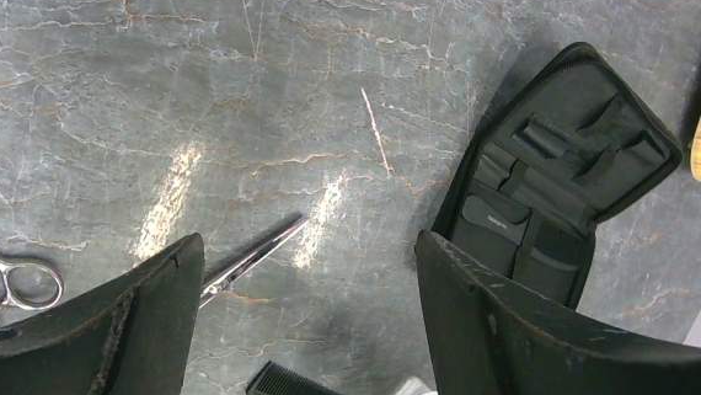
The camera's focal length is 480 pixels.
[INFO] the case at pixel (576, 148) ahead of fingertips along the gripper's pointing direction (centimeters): 19.5
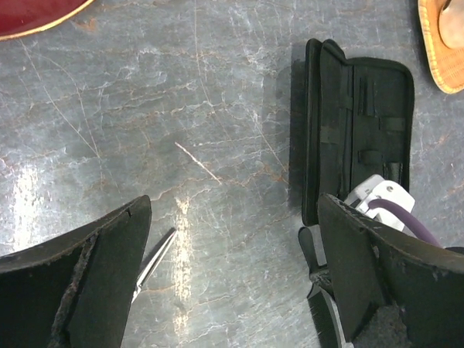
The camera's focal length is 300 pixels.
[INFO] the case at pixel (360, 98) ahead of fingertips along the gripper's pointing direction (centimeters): 25.7
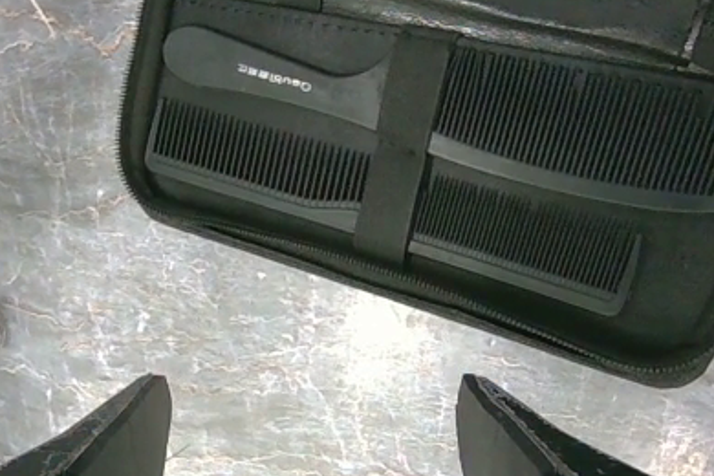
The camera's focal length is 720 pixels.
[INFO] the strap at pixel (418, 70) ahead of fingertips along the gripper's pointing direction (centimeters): 12.3
